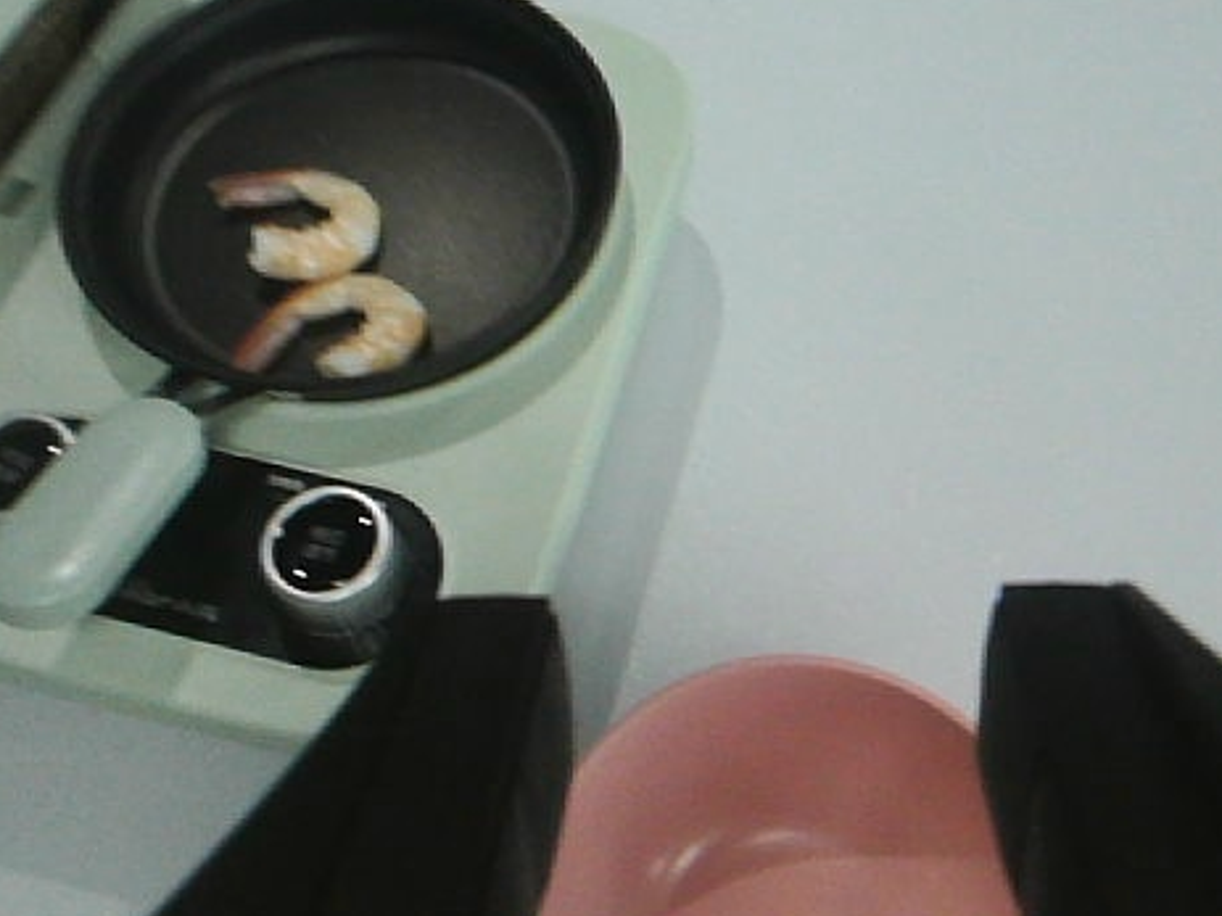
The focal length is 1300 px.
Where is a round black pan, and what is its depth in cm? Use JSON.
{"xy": [420, 83], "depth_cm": 44.5}
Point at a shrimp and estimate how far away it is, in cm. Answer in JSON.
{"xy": [304, 254], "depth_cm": 39.3}
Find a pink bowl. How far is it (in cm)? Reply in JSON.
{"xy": [779, 830], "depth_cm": 35.3}
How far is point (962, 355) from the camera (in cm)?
46.0
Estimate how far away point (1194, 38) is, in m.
0.557
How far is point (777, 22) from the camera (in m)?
0.554
